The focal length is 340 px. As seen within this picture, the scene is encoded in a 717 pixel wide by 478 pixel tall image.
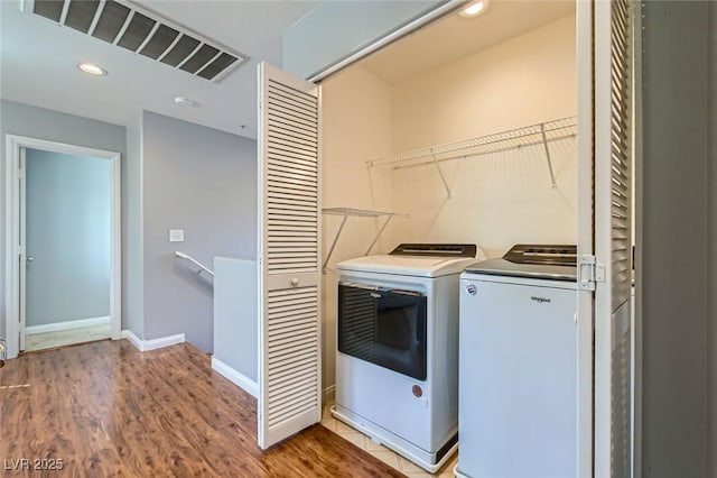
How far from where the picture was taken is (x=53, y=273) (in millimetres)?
4035

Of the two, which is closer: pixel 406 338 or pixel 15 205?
pixel 406 338

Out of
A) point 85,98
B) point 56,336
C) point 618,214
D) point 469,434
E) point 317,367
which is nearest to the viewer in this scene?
point 618,214

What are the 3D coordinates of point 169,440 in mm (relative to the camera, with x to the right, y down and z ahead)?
(-1042, 1110, 1855)

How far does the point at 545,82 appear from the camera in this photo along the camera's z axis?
1991 mm

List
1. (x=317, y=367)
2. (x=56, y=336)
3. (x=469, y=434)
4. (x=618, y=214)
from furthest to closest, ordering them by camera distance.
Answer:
1. (x=56, y=336)
2. (x=317, y=367)
3. (x=469, y=434)
4. (x=618, y=214)

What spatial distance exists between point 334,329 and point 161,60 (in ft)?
7.04

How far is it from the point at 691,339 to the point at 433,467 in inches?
47.1

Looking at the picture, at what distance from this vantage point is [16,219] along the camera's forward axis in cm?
304

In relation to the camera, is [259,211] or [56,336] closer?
[259,211]

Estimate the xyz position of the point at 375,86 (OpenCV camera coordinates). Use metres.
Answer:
(0.14, -1.19, 2.64)

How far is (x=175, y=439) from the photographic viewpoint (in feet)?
6.12

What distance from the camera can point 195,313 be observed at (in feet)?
11.8

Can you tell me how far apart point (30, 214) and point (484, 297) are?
493 cm

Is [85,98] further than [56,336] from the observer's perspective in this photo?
No

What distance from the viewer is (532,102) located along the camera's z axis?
6.70ft

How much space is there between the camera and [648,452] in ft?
3.52

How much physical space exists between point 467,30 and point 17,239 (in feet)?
13.4

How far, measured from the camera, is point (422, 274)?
5.42 feet

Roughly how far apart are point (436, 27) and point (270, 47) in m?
1.03

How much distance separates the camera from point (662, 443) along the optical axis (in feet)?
3.45

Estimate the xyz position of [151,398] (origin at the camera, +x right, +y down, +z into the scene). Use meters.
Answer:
(-1.44, 1.11, 2.34)

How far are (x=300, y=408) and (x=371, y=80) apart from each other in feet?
7.70
